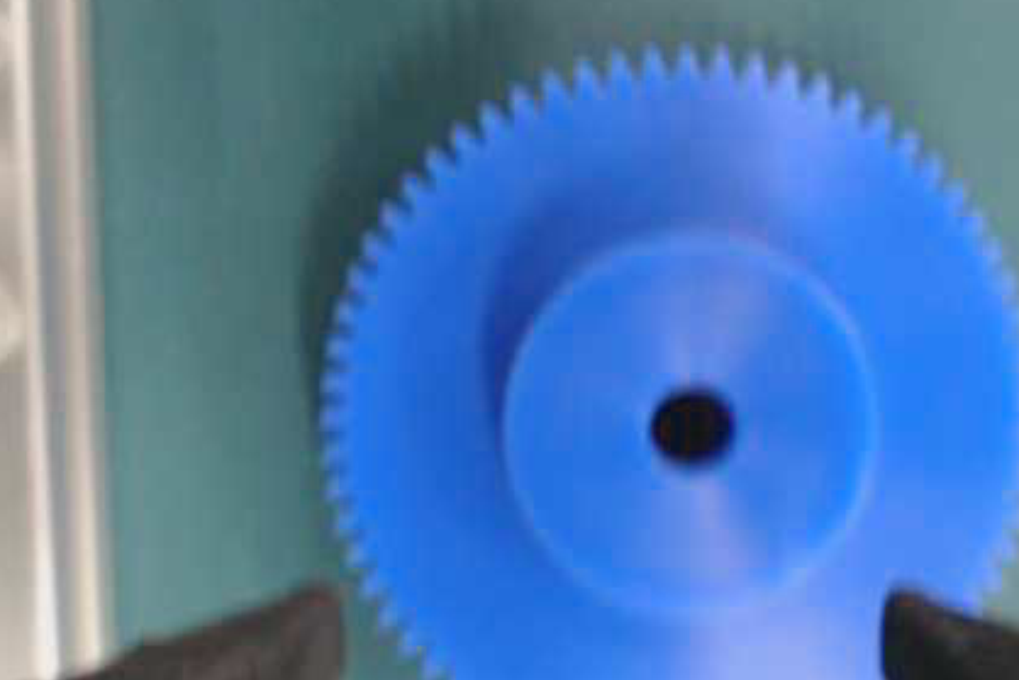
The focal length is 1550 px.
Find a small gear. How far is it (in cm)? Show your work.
Location: (686, 422)
Endpoints: (431, 678), (916, 144)
Size in the image = √((916 - 431)² + (678 - 144)²) = 721 px
Physical size ≈ 9.2 cm
Distance from the camera = focal length · physical size / size in the image = 1550 · 9.2 / 721 = 19.8 cm
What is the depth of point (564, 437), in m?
0.188
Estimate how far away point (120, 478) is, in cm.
21.6
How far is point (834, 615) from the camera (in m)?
0.197
